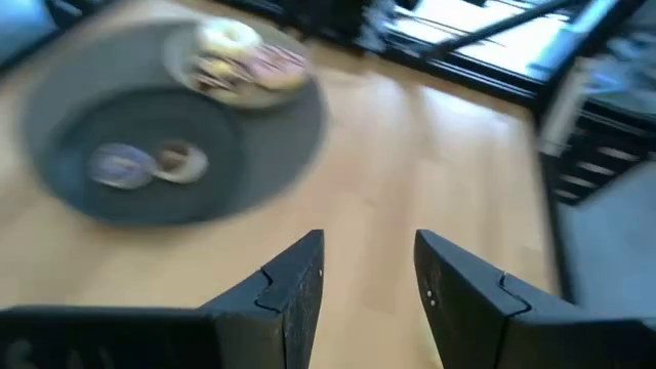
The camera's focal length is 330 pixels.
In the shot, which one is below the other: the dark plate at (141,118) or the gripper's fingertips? the gripper's fingertips
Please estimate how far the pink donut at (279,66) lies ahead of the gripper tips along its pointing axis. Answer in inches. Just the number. 16.3
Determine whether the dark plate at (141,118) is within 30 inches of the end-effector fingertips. yep
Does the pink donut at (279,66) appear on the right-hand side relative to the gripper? nope
